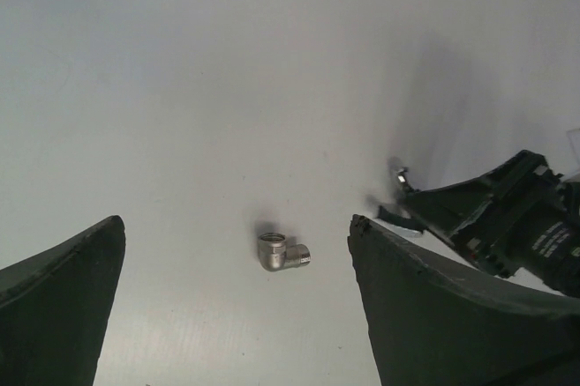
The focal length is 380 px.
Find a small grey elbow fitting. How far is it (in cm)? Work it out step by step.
Pixel: (281, 257)
Opposite edges: (284, 235), (284, 269)
Size in pixels = 269 - 235 = 34 px
True size ~ 2.9 cm
Distance = focal length * true size / size in pixels = 380 * 2.9 / 34 = 32.4 cm
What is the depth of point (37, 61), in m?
0.248
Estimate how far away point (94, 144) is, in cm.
26.7
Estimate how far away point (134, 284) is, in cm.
28.3
